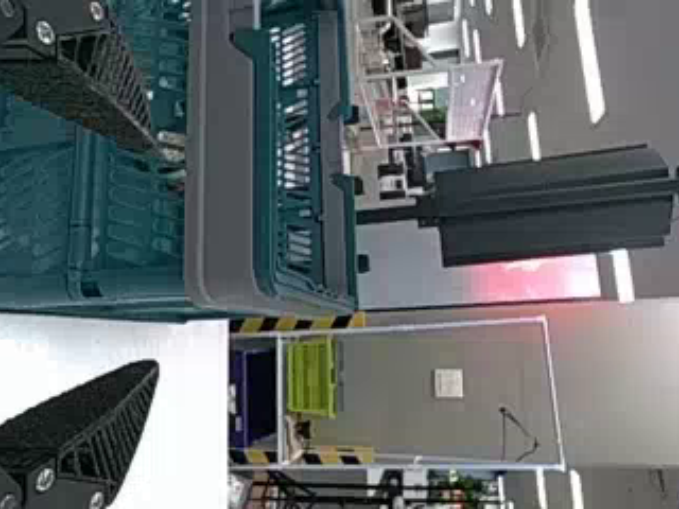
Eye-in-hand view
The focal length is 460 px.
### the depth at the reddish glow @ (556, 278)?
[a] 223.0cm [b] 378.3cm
a

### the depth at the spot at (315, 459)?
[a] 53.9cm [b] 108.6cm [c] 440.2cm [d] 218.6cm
d

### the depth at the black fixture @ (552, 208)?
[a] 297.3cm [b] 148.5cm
b

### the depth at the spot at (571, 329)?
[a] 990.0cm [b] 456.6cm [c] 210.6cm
c

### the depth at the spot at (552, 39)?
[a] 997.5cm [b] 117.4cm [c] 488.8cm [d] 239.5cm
c

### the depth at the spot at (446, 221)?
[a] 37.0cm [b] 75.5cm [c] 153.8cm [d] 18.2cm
c

